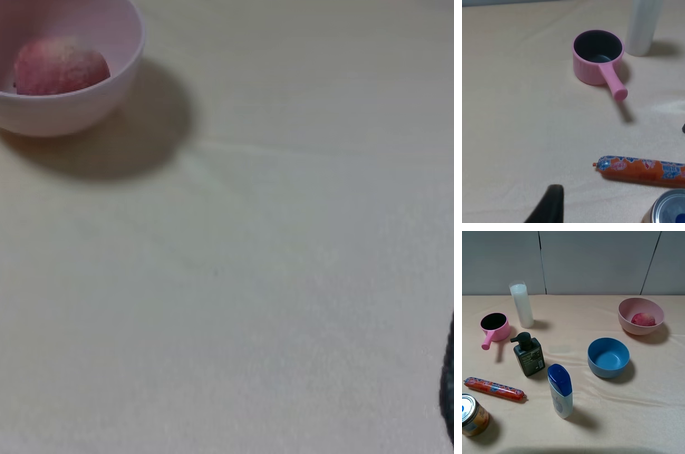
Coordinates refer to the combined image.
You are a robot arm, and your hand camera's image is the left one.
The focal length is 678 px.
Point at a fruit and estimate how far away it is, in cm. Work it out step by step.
Pixel: (60, 67)
Endpoints: (13, 70), (107, 61)
Apparent size = sqrt((107 - 13)^2 + (70 - 61)^2) = 94 px
Actual size ≈ 6.7 cm
Distance from the camera = focal length * actual size / apparent size = 678 * 6.7 / 94 = 48.3 cm
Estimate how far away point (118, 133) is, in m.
0.525
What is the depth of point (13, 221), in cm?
46.5
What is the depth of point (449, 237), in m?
0.472
